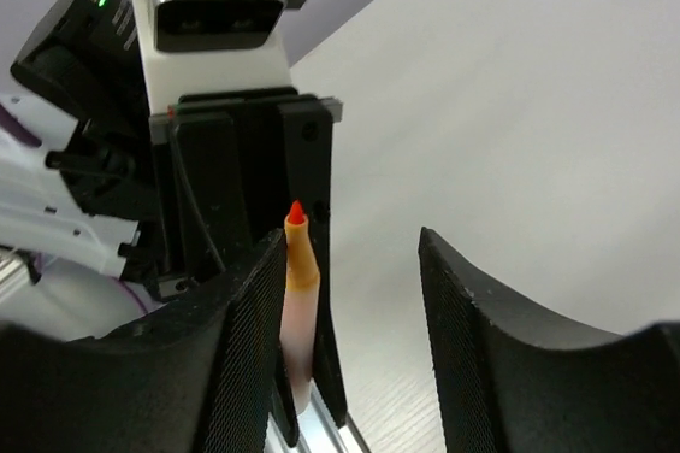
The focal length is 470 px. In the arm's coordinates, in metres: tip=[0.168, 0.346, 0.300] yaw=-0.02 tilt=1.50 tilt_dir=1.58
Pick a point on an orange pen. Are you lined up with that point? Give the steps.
Orange pen: at (302, 284)
Where the gripper would land if lowered straight down: (497, 405)
Error right in the image ~ -0.021 m
Error up in the image ~ -0.007 m (as if seen from straight overhead; perspective puts the point's pixel above the landing spot)
Image right, in the arm's axes = (cos(yaw), sin(yaw)) = (cos(-0.02), sin(-0.02)) = (1.000, -0.020)
Image up, in the arm's axes = (-sin(yaw), cos(yaw)) = (0.020, 1.000)
Move = error right * image right + error up * image up = -0.021 * (1.000, -0.020) + (-0.007) * (0.020, 1.000) = (-0.021, -0.007) m
Target = tip + move = (0.168, 0.346) + (-0.021, -0.007) = (0.147, 0.339) m
Length of the move = sqrt((-0.021)**2 + (-0.007)**2) = 0.022 m
Lined up (within 0.02 m)? 0.022 >= 0.02, so no
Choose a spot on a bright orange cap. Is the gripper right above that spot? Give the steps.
Bright orange cap: at (296, 217)
Where the gripper would land if lowered straight down: (497, 405)
Error right in the image ~ -0.015 m
Error up in the image ~ 0.008 m
Image right, in the arm's axes = (cos(yaw), sin(yaw)) = (cos(-0.02), sin(-0.02)) = (1.000, -0.020)
Image up, in the arm's axes = (-sin(yaw), cos(yaw)) = (0.020, 1.000)
Move = error right * image right + error up * image up = -0.015 * (1.000, -0.020) + 0.008 * (0.020, 1.000) = (-0.015, 0.008) m
Target = tip + move = (0.168, 0.346) + (-0.015, 0.008) = (0.153, 0.354) m
Length of the move = sqrt((-0.015)**2 + 0.008**2) = 0.017 m
Lined up (within 0.02 m)? 0.017 < 0.02, so yes
